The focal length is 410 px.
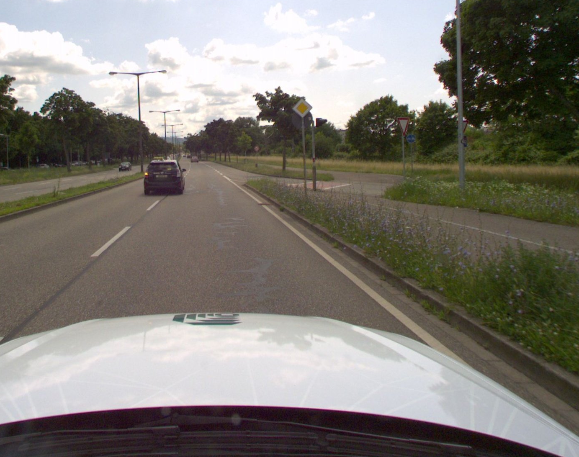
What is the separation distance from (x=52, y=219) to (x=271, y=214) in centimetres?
603

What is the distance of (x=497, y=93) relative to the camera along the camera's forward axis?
2375 centimetres

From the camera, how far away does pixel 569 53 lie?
19.4 m

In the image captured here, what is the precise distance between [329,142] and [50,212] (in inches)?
2731

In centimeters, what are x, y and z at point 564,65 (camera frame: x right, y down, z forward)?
(1179, -726, 2004)

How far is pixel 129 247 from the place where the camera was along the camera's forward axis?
275 inches

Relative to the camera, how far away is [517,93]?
75.6 feet

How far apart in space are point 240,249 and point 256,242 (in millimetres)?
664

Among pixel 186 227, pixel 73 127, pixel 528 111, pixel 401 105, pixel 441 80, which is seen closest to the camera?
pixel 186 227

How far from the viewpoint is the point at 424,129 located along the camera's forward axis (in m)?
65.3

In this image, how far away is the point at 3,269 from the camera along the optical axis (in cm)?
527

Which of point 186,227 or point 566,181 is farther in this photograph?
point 566,181

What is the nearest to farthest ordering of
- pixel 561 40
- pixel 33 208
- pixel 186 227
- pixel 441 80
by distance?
pixel 186 227, pixel 33 208, pixel 561 40, pixel 441 80

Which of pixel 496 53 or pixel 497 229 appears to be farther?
pixel 496 53

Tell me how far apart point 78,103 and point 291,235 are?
54434 millimetres

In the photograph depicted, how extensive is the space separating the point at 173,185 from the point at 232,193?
10.2 feet

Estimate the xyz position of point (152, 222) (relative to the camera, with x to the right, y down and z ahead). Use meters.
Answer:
(-3.44, -0.09, 9.74)

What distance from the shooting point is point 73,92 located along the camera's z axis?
51133 millimetres

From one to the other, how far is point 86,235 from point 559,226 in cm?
887

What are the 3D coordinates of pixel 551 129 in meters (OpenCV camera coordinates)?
(29.20, -11.80, 53.32)

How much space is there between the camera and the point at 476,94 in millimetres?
22242

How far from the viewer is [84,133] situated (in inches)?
2089

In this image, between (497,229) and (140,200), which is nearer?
(497,229)
